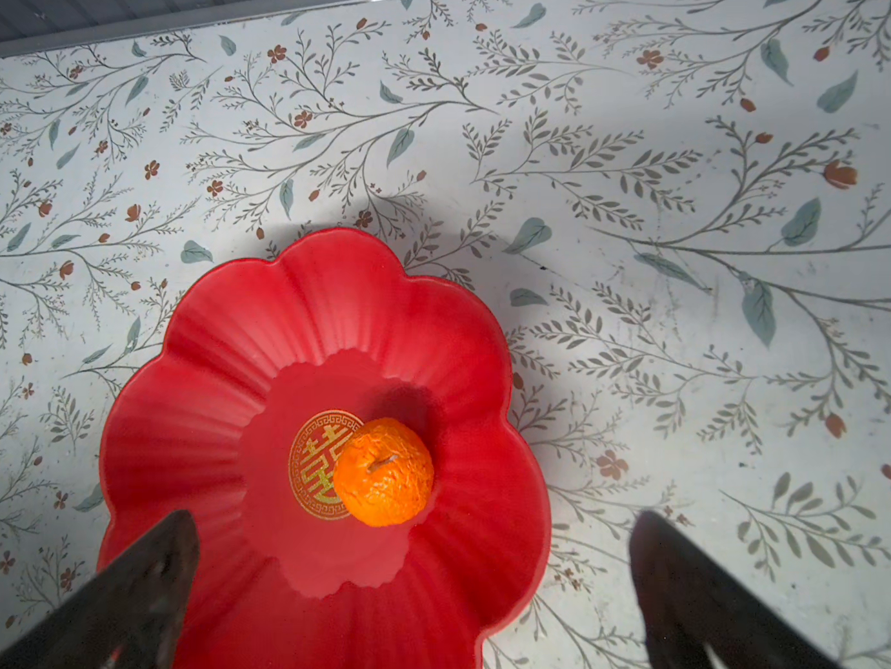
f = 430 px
Q: How close are the fingertips to the red flower-shaped fruit bowl located at x=233, y=380, distance-wise? Use centimeters. Roughly is fine. Reply in plain English.
A: About 23cm from the red flower-shaped fruit bowl located at x=233, y=380.
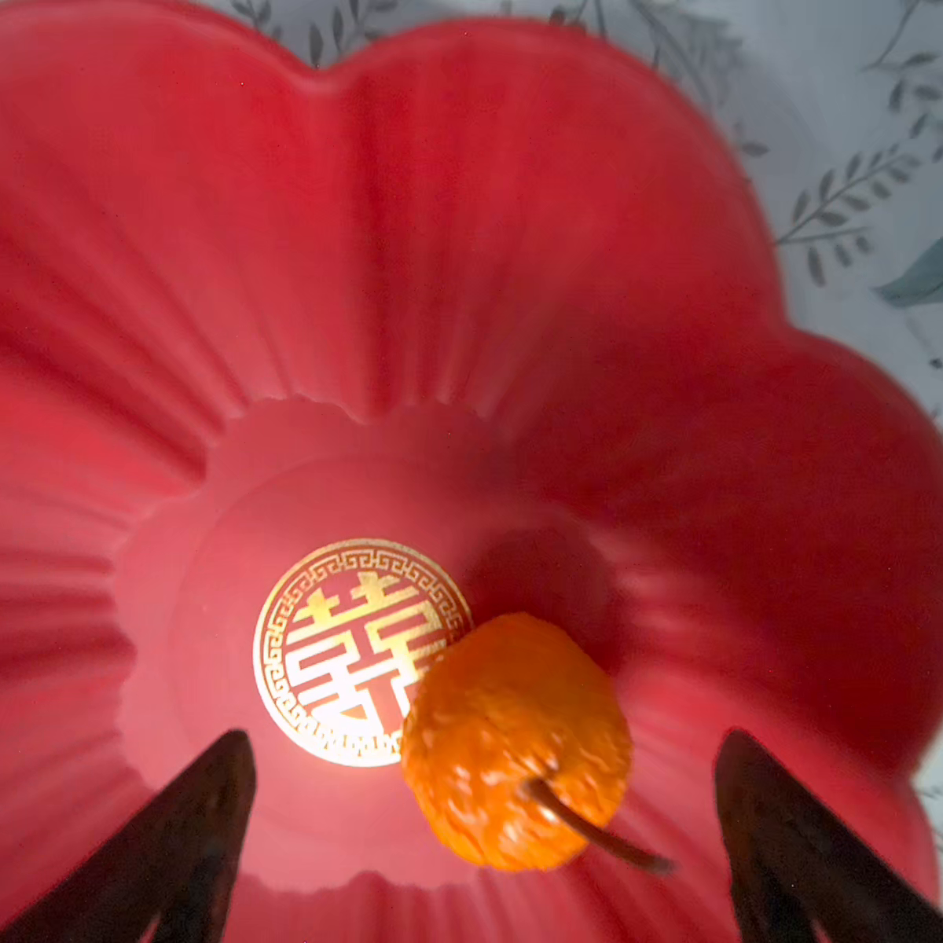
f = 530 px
Q: How close are the fingertips to the gold emblem located at x=333, y=645, distance-wise? Use centimeters. Roughly is fine. Reply in plain English.
A: About 6cm from the gold emblem located at x=333, y=645.
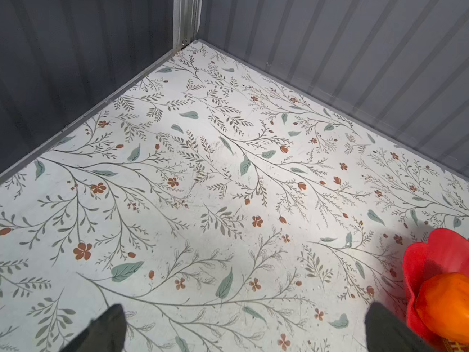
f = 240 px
Q: How close are the fingertips to the red scalloped fruit bowl located at x=452, y=250, distance-wise? Use centimeters. Roughly is fine. Reply in plain English.
A: About 40cm from the red scalloped fruit bowl located at x=452, y=250.
